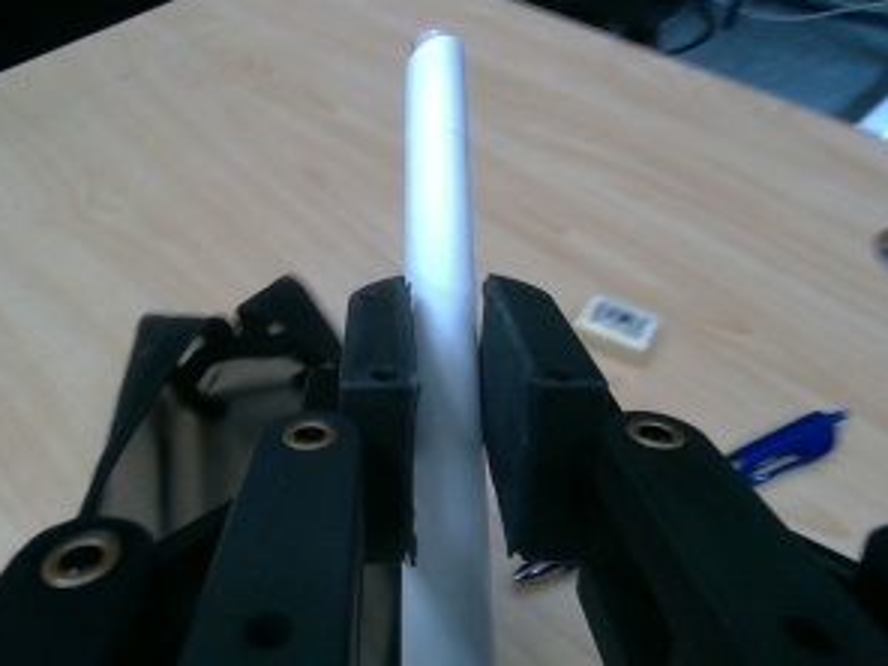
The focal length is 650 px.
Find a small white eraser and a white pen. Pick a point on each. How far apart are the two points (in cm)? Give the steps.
Small white eraser: pixel (619, 322), depth: about 28.4 cm
White pen: pixel (445, 247), depth: about 11.1 cm
Offset across the image: about 9.5 cm
Depth offset = 28.4 - 11.1 = 17.3 cm
Total distance = sqrt(offset across the image^2 + depth offset^2) = sqrt(9.5^2 + 17.3^2) = 19.7 cm
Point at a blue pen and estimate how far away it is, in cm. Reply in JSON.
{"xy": [787, 445], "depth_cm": 24.4}
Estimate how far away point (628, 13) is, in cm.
144.8
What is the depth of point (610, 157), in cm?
37.9
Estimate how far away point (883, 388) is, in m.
0.269
